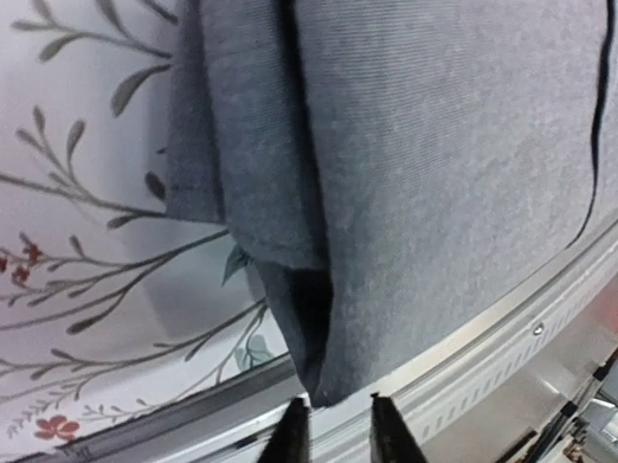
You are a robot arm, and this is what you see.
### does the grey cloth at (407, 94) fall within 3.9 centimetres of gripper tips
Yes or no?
no

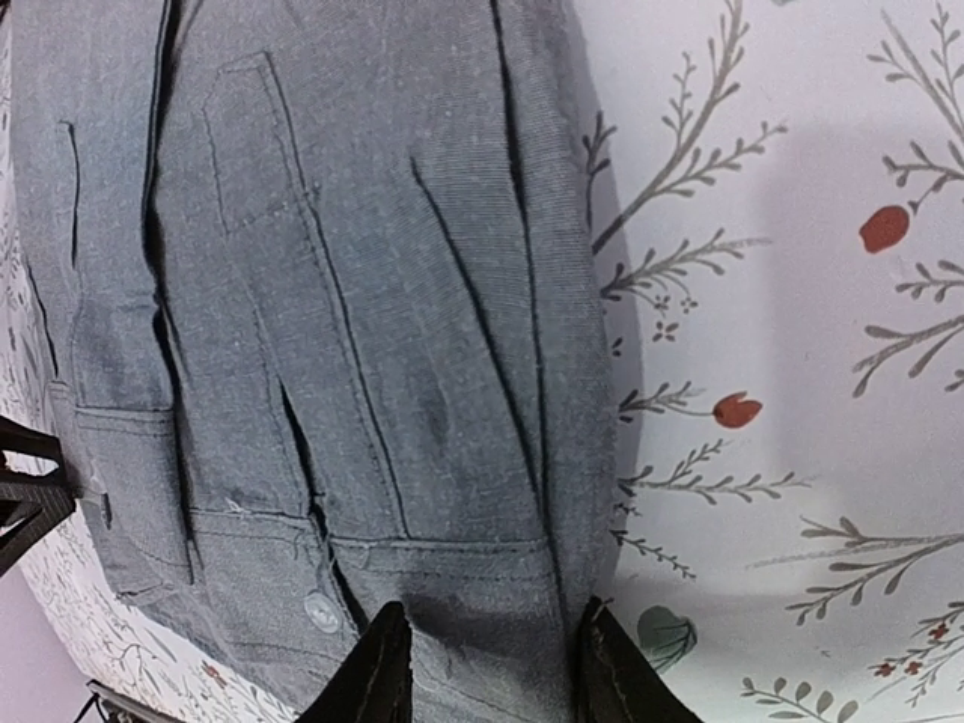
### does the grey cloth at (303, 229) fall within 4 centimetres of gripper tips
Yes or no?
no

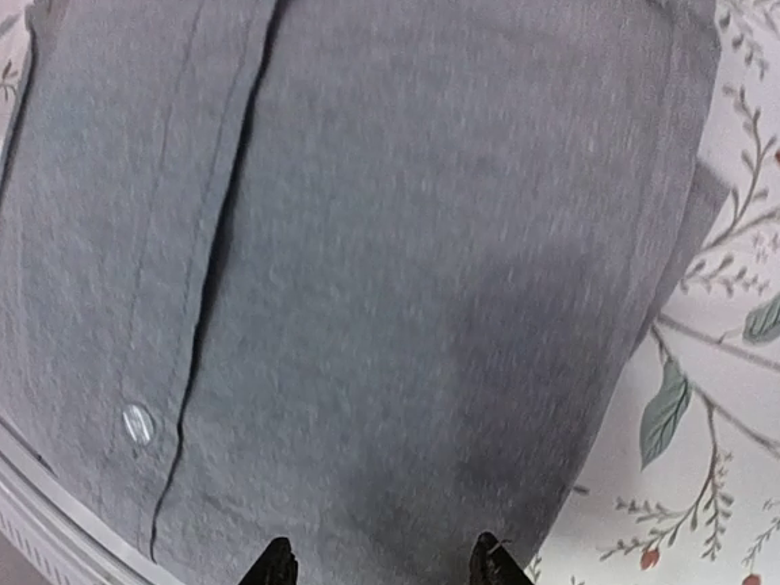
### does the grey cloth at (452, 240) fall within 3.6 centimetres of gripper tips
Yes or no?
no

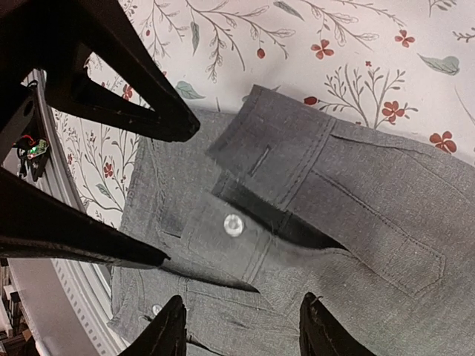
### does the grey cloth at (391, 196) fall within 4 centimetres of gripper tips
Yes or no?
no

